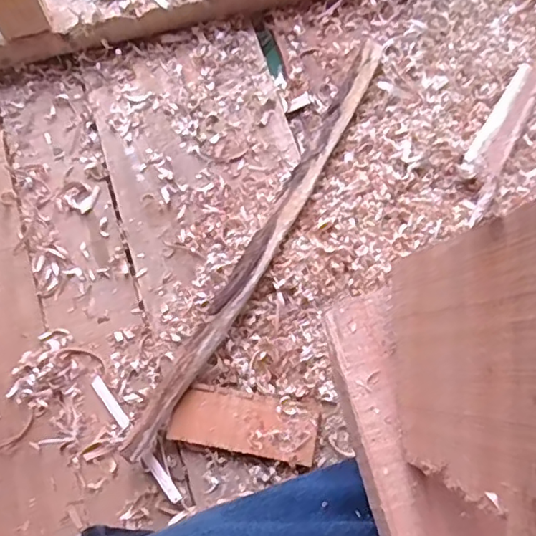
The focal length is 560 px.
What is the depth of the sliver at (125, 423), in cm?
45.5
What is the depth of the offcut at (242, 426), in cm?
45.5
